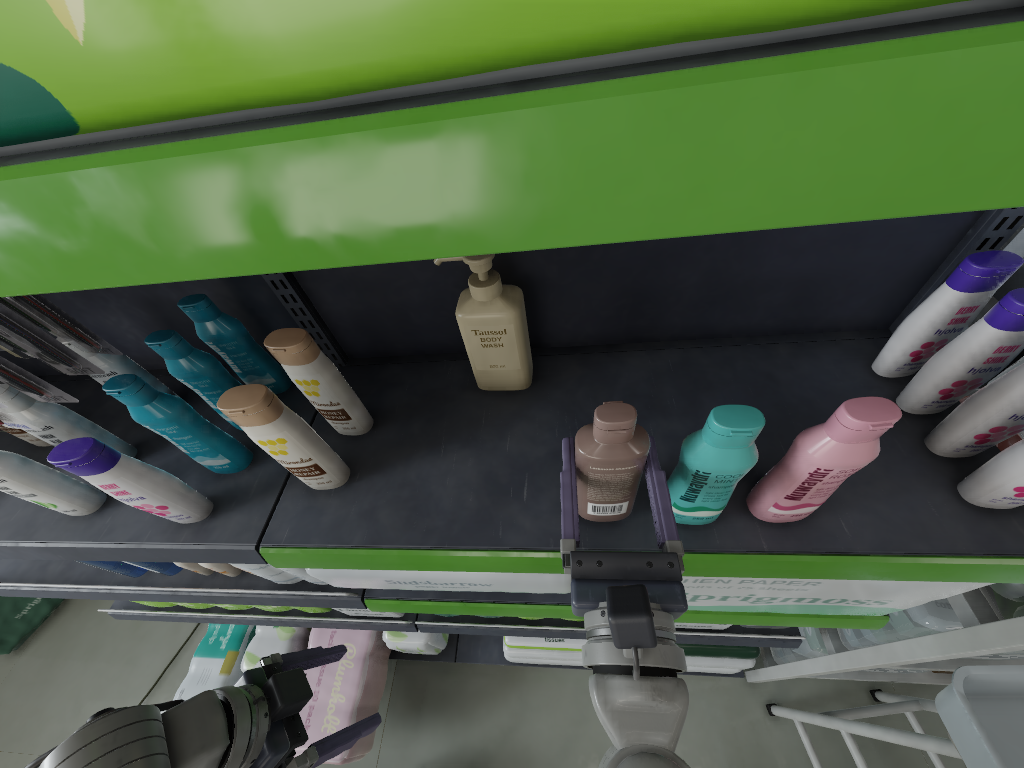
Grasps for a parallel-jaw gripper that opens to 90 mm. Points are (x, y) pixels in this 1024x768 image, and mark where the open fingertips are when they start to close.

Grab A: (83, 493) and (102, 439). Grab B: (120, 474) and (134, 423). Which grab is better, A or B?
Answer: A

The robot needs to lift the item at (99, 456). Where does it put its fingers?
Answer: [[84, 487], [115, 444]]

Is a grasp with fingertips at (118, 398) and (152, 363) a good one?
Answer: No

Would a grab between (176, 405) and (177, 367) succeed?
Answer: No

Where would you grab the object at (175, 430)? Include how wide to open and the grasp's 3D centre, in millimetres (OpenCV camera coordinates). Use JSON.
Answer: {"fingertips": [[121, 421], [167, 380]], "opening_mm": 61, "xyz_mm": [-427, 19, 457]}

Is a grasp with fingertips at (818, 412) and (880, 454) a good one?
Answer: Yes

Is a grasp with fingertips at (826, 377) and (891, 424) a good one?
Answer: No

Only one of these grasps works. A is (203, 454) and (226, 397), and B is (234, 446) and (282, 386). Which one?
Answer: B

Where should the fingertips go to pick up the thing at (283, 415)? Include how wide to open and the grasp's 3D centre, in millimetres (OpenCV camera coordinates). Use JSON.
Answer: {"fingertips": [[241, 445], [280, 388]], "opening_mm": 75, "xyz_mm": [-268, 34, 420]}

